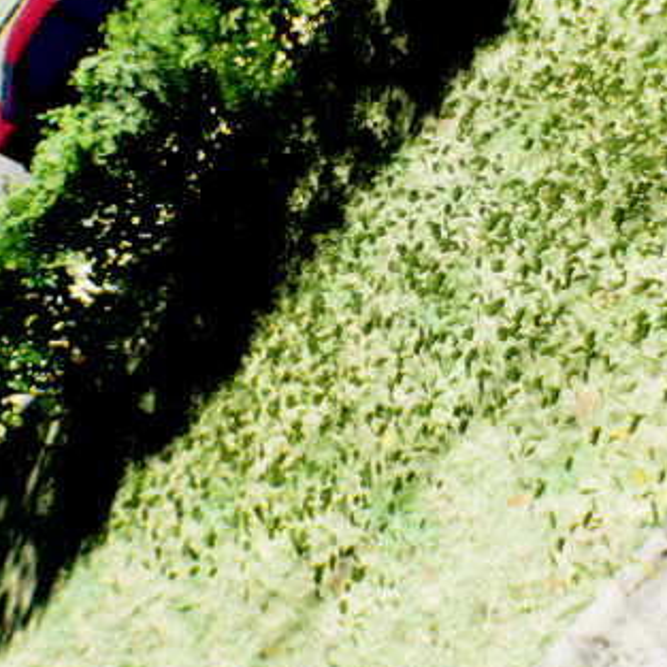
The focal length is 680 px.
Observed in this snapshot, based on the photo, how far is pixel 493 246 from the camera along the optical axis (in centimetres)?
480

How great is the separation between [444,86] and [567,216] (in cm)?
194

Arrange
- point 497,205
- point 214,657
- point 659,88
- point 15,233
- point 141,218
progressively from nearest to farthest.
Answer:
1. point 659,88
2. point 497,205
3. point 214,657
4. point 15,233
5. point 141,218

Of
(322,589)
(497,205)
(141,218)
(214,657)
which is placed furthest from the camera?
(141,218)

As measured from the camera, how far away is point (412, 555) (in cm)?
478

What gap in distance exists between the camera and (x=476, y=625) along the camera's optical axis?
14.2ft

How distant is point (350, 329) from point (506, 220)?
1.62 m

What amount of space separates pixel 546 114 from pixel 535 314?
1.58 meters

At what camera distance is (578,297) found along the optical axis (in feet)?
14.0

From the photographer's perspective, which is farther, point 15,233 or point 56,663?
point 56,663

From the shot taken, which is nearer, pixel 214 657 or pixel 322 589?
pixel 322 589

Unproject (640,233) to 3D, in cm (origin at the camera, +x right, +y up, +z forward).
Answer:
(191, 62, 397)

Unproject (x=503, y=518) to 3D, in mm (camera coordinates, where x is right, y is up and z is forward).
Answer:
(1076, -1100, 4360)

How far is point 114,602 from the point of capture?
22.6ft

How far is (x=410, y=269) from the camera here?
5346mm

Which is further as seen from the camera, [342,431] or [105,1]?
[105,1]

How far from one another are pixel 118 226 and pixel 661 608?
5.65 metres

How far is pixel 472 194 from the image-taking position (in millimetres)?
5169

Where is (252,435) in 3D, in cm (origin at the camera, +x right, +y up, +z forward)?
(-62, -79, 618)

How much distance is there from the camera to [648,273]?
401cm

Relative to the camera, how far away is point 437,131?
5626mm

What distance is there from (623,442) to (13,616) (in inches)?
258

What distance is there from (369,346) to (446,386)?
2.75 ft
